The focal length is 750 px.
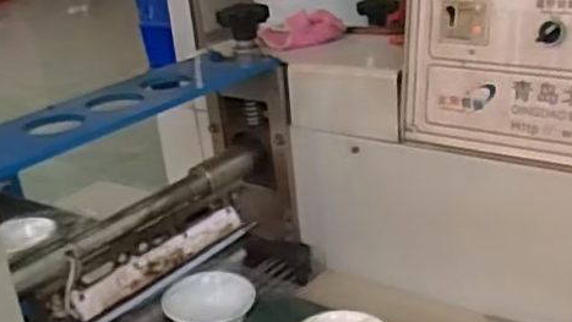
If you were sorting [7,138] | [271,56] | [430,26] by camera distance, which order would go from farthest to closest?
[271,56] > [430,26] > [7,138]

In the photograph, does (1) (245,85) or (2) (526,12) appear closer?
(2) (526,12)

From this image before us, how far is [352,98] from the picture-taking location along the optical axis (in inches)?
39.76

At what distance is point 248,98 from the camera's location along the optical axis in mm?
1104

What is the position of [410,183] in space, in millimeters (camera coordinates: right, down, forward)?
(167, 30, 995)

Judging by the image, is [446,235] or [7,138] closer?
[7,138]

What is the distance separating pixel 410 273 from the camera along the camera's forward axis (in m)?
1.049

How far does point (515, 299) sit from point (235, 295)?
13.95 inches

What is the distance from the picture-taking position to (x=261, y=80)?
3.554 feet

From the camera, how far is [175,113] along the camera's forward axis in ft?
4.020

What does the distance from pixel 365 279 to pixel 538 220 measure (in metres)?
0.299

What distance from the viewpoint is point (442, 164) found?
0.956m

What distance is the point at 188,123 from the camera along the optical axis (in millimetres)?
1225

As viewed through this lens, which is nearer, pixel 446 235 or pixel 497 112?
pixel 497 112

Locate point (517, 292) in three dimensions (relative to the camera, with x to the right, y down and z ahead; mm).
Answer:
(293, 166, 933)

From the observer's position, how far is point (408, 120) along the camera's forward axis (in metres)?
0.966

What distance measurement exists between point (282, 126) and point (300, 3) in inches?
66.51

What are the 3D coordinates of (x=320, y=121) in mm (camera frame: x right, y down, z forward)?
(49, -55, 1057)

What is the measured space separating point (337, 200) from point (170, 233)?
246 mm

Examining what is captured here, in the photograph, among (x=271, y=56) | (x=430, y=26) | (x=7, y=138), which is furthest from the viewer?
(x=271, y=56)

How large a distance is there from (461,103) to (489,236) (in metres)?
0.175

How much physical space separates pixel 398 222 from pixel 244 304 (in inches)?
9.99

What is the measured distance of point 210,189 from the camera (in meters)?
1.048
